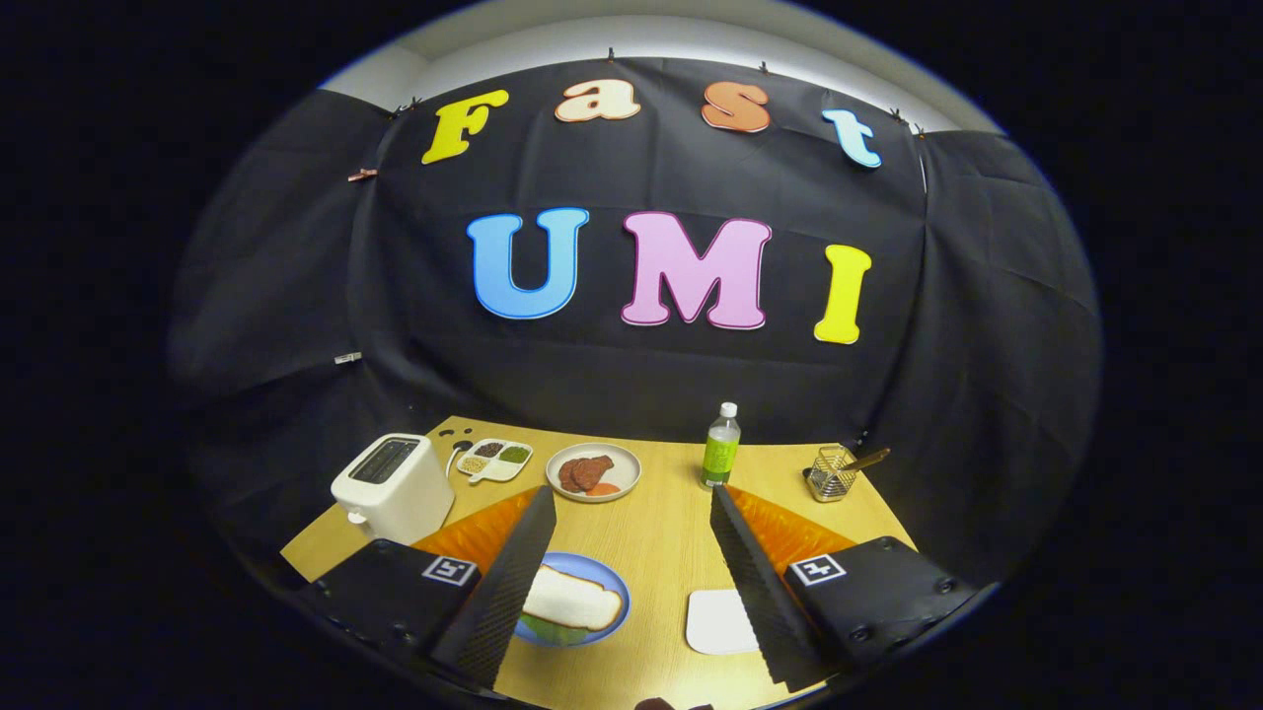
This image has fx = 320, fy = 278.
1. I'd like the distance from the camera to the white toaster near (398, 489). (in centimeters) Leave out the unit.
32.9
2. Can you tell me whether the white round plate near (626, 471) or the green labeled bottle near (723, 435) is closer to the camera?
green labeled bottle
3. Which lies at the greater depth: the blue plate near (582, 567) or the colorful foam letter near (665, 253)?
colorful foam letter
